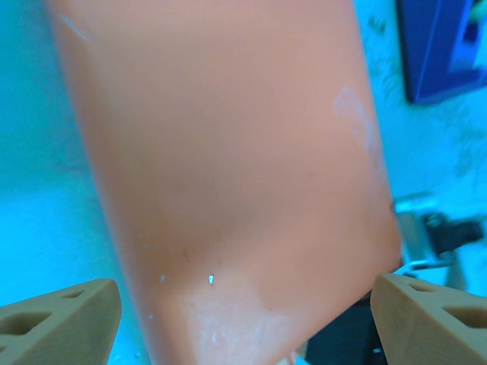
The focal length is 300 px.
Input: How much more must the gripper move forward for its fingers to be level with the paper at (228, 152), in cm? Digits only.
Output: 4.2
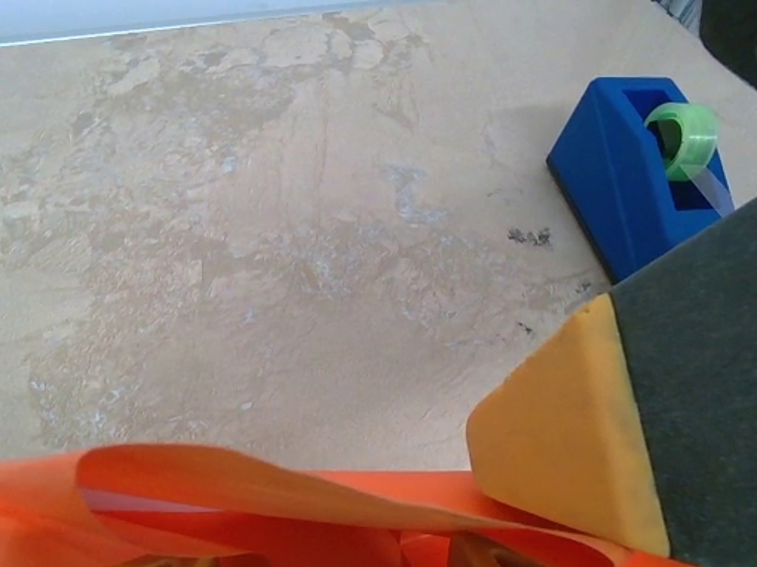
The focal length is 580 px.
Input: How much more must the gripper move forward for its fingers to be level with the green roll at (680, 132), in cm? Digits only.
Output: 27.9
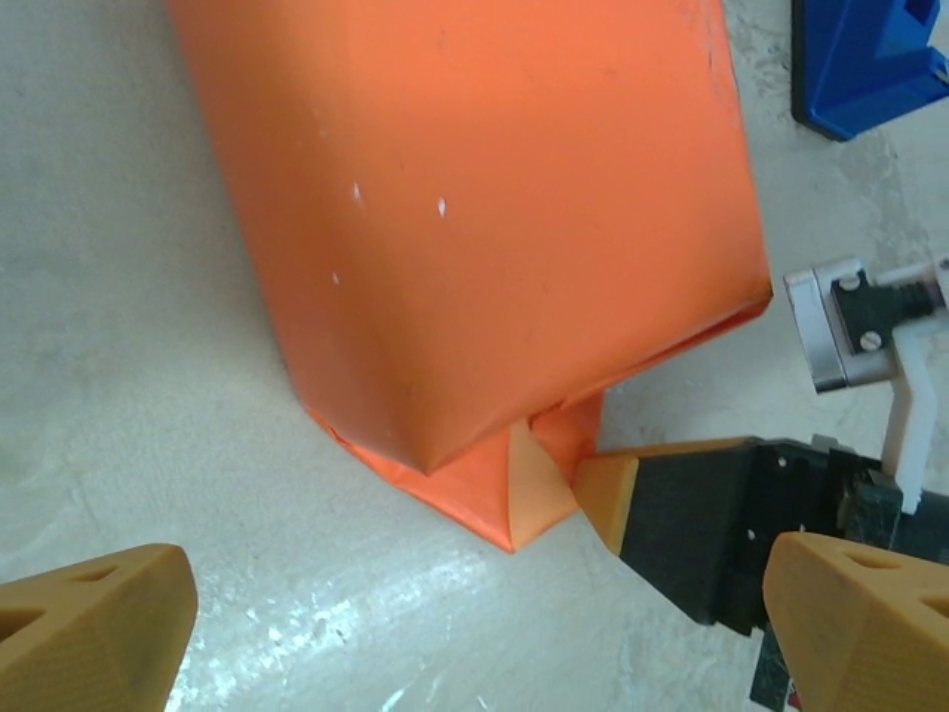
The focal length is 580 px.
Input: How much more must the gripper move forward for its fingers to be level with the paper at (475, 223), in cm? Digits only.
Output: 5.5
